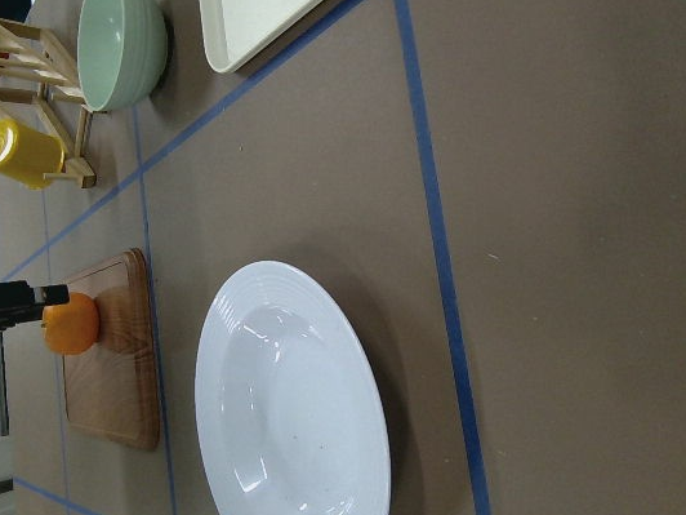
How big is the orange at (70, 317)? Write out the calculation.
Actual size ≈ 7.2 cm
Endpoints: (70, 293), (70, 354)
Apparent size = 354 - 293 = 61 px
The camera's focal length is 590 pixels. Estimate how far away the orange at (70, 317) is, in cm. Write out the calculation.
Depth = focal length * actual size / apparent size = 590 * 7.2 / 61 = 69.6 cm
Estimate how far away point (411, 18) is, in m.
0.34
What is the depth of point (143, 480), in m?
0.66
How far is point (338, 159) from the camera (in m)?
0.39
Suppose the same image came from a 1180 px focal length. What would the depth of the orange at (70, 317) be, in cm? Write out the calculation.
Depth = focal length * actual size / apparent size = 1180 * 7.2 / 61 = 139.3 cm
